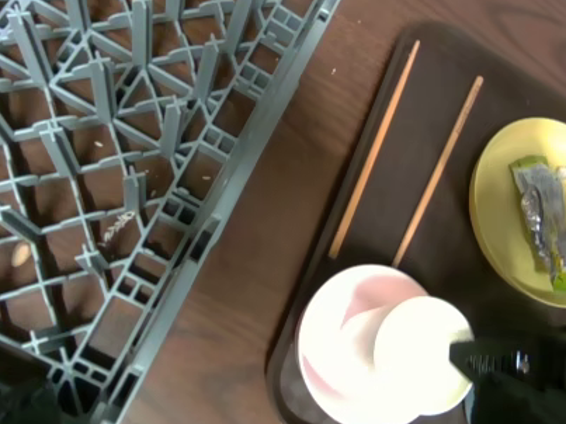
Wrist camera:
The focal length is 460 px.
What distance lies between the grey dish rack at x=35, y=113 and the tips of the gripper? In millimeters, please. Leave out the unit.
330
